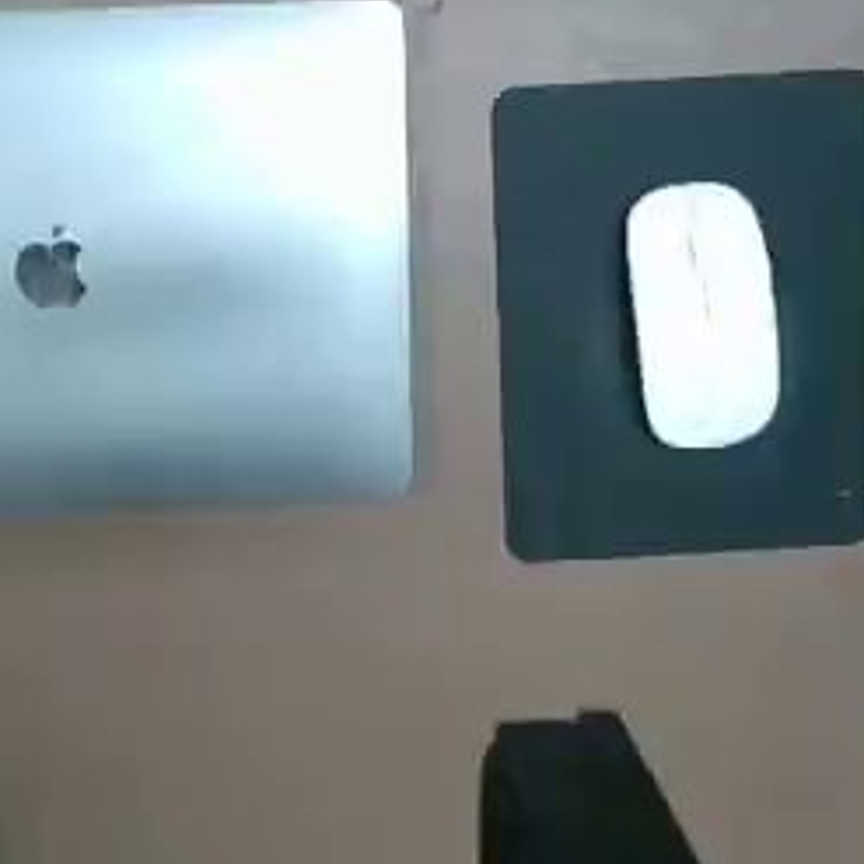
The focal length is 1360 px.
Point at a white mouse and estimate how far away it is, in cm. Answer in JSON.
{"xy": [701, 271], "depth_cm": 55.7}
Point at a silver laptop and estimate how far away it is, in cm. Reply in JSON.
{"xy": [54, 257], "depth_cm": 57.5}
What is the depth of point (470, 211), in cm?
57.8
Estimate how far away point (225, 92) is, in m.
0.565
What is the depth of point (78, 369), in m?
0.581
